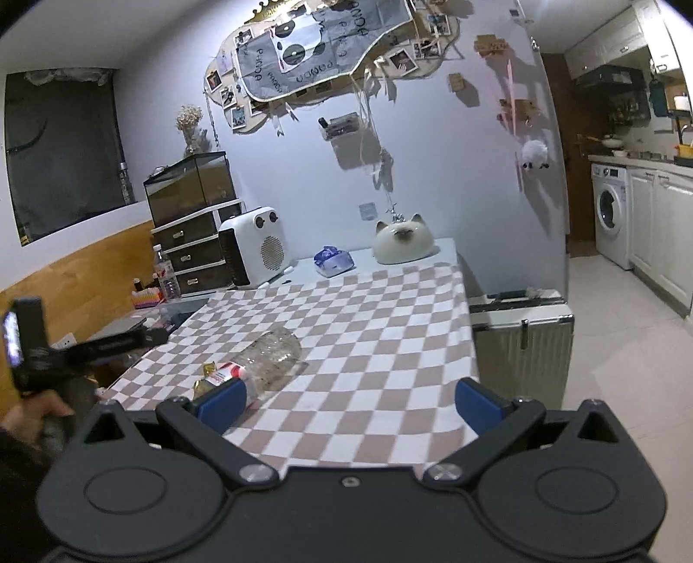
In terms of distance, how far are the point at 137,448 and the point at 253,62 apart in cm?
126.9

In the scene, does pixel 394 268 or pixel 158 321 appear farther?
pixel 158 321

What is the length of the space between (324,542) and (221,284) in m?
1.126

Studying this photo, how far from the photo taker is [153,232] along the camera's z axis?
104.3 centimetres

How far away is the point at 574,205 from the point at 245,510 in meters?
3.383

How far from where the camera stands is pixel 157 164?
117.5cm

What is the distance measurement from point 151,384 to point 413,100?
1048mm

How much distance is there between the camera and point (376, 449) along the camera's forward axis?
319 millimetres

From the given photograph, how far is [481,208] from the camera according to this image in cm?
95.1

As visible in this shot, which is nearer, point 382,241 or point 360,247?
point 382,241

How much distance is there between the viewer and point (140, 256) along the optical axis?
1231 mm

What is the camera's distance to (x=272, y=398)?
44.3cm

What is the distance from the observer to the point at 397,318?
22.91 inches

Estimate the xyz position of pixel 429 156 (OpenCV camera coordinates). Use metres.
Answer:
(0.240, -0.455, 0.929)

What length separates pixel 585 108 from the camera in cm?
205.5

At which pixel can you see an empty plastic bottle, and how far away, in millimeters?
[271,357], 459 millimeters

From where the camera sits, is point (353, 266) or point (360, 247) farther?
point (360, 247)

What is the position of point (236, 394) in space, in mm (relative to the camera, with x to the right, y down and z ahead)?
(-46, 36, 116)
